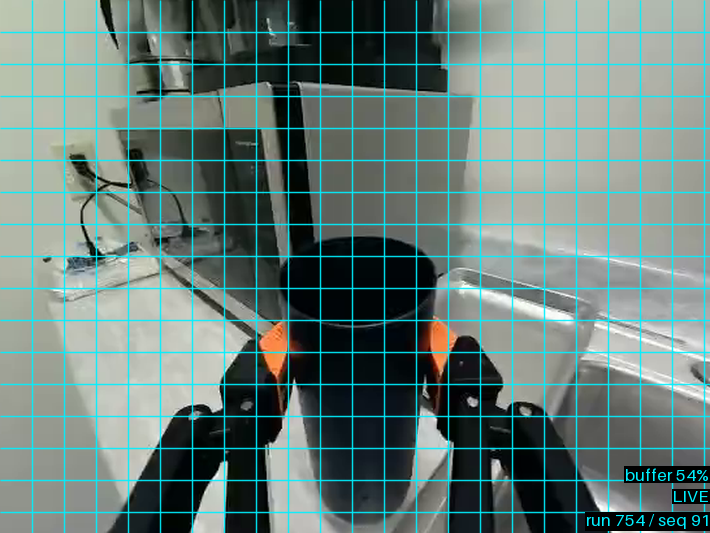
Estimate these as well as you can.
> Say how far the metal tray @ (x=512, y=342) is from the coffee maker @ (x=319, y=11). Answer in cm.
48.7
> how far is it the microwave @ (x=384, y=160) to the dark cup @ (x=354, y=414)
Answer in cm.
29.3
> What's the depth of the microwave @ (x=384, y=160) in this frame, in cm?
35.8
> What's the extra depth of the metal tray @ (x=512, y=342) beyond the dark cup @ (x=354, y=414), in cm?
28.7
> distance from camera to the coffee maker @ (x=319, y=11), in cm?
36.9
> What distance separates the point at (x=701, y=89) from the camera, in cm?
36.1
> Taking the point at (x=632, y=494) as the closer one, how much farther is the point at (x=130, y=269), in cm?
22.7
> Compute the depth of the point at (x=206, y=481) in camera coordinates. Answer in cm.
11.5
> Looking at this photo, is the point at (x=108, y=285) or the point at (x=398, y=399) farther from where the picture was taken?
point at (x=108, y=285)
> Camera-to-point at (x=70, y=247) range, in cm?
66.4
